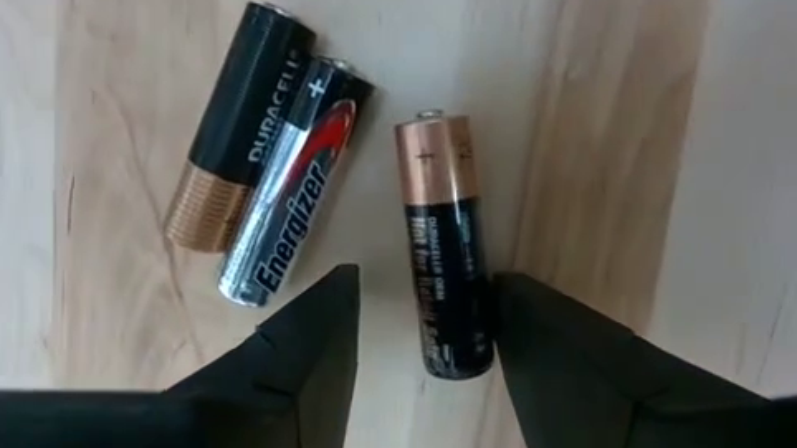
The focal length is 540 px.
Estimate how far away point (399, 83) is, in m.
0.088
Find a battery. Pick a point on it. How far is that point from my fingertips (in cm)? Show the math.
Where the fingertips would meet: pixel (432, 295), depth ≈ 11.0 cm
Battery: pixel (265, 65), depth ≈ 8.5 cm
Forward = object depth − fingertip depth = 8.5 − 11.0 = -2.5 cm
Right of the fingertips ≈ -2.9 cm
Down from the fingertips ≈ -4.1 cm
Total distance = √(forward² + right² + down²) = √((-2.5)² + (-2.9)² + (-4.1)²) = 5.6 cm
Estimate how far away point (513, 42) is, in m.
0.084
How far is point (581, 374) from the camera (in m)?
0.070
